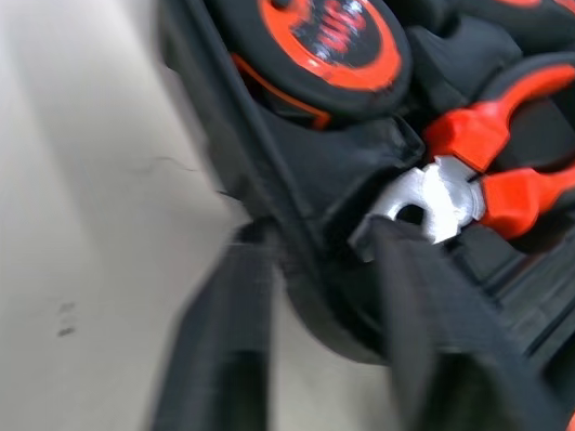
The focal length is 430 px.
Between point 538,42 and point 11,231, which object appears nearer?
point 11,231

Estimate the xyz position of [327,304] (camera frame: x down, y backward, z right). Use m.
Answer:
(0.018, -0.089, 0.008)

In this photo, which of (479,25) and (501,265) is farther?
(479,25)

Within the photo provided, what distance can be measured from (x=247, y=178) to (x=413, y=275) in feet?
0.134

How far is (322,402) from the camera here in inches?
4.08

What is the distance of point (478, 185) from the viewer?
10.9 centimetres

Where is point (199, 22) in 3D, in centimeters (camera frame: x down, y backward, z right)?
(-4.3, -9.4, -2.0)

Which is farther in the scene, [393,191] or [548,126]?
[548,126]

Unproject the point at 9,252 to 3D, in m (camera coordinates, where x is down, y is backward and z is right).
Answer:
(0.008, -0.096, -0.063)

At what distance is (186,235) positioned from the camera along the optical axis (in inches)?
4.41

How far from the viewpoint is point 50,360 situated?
93mm

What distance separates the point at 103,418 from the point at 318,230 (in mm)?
62

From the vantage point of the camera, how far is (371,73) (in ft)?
0.365

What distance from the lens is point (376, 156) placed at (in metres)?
0.105

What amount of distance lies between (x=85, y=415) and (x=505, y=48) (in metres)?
0.152

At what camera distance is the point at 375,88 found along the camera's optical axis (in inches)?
4.32

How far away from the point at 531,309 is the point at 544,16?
4.33 inches

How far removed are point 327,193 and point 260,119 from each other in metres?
0.022

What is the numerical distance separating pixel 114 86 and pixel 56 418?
83mm

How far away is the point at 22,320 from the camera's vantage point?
3.67 inches

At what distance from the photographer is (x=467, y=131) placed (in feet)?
0.361
